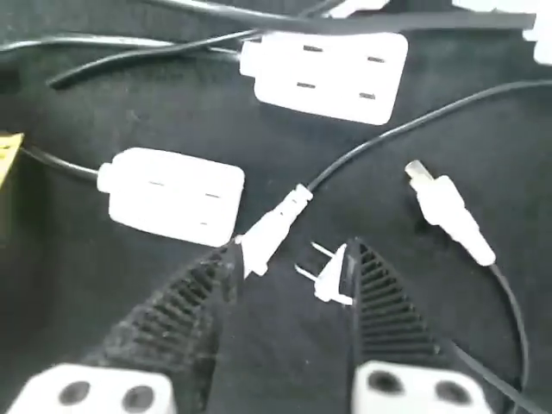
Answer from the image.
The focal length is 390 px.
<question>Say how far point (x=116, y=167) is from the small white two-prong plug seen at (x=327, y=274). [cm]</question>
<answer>9.9 cm</answer>
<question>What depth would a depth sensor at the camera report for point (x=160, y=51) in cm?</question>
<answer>15.5 cm</answer>
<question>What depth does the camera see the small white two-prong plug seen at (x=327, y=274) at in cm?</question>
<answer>17.3 cm</answer>
